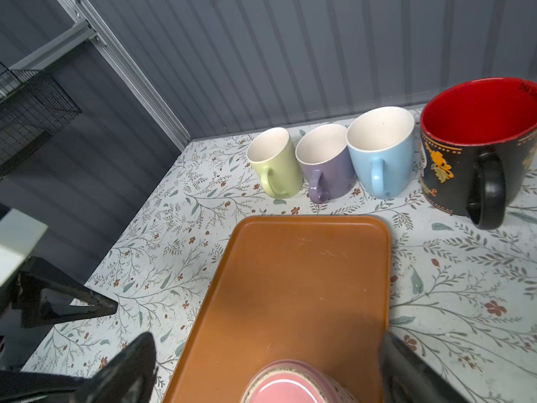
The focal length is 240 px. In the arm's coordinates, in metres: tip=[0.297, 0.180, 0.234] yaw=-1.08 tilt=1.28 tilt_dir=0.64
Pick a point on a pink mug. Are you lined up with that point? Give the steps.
Pink mug: at (292, 397)
Where the gripper would land if it went straight down: (329, 393)
Offset right in the image ≈ -0.026 m
Offset up in the image ≈ -0.001 m
Image right, in the arm's axes = (cos(yaw), sin(yaw)) = (cos(-1.08), sin(-1.08)) = (0.471, -0.882)
Image up, in the arm's axes = (-sin(yaw), cos(yaw)) = (0.882, 0.471)
Move = offset right × image right + offset up × image up = -0.026 × (0.471, -0.882) + (-0.001) × (0.882, 0.471) = (-0.013, 0.022) m
Goal = tip + move = (0.297, 0.180) + (-0.013, 0.022) = (0.284, 0.202) m
Distance to move = √((-0.013)² + 0.022²) = 0.026 m
Lined up (within 0.02 m)? 0.026 ≥ 0.02, so no
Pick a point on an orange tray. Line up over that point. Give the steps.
Orange tray: at (297, 300)
Where the gripper would land if it went straight down: (329, 393)
Offset right in the image ≈ -0.051 m
Offset up in the image ≈ 0.117 m
Image right, in the arm's axes = (cos(yaw), sin(yaw)) = (cos(-1.08), sin(-1.08)) = (0.471, -0.882)
Image up, in the arm's axes = (-sin(yaw), cos(yaw)) = (0.882, 0.471)
Move = offset right × image right + offset up × image up = -0.051 × (0.471, -0.882) + 0.117 × (0.882, 0.471) = (0.079, 0.100) m
Goal = tip + move = (0.297, 0.180) + (0.079, 0.100) = (0.376, 0.280) m
Distance to move = √(0.079² + 0.100²) = 0.127 m
Already lined up (within 0.02 m)? 0.127 ≥ 0.02, so no
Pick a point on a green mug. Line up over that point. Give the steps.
Green mug: at (269, 161)
Where the gripper would land if it went straight down: (329, 393)
Offset right in the image ≈ -0.045 m
Offset up in the image ≈ 0.288 m
Image right, in the arm's axes = (cos(yaw), sin(yaw)) = (cos(-1.08), sin(-1.08)) = (0.471, -0.882)
Image up, in the arm's axes = (-sin(yaw), cos(yaw)) = (0.882, 0.471)
Move = offset right × image right + offset up × image up = -0.045 × (0.471, -0.882) + 0.288 × (0.882, 0.471) = (0.233, 0.175) m
Goal = tip + move = (0.297, 0.180) + (0.233, 0.175) = (0.530, 0.355) m
Distance to move = √(0.233² + 0.175²) = 0.291 m
Already lined up (within 0.02 m)? 0.291 ≥ 0.02, so no
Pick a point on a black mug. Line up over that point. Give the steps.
Black mug: at (482, 122)
Where the gripper would land if it went straight down: (329, 393)
Offset right in the image ≈ 0.229 m
Offset up in the image ≈ 0.245 m
Image right, in the arm's axes = (cos(yaw), sin(yaw)) = (cos(-1.08), sin(-1.08)) = (0.471, -0.882)
Image up, in the arm's axes = (-sin(yaw), cos(yaw)) = (0.882, 0.471)
Move = offset right × image right + offset up × image up = 0.229 × (0.471, -0.882) + 0.245 × (0.882, 0.471) = (0.324, -0.087) m
Goal = tip + move = (0.297, 0.180) + (0.324, -0.087) = (0.621, 0.093) m
Distance to move = √(0.324² + (-0.087)²) = 0.335 m
Already lined up (within 0.02 m)? 0.335 ≥ 0.02, so no
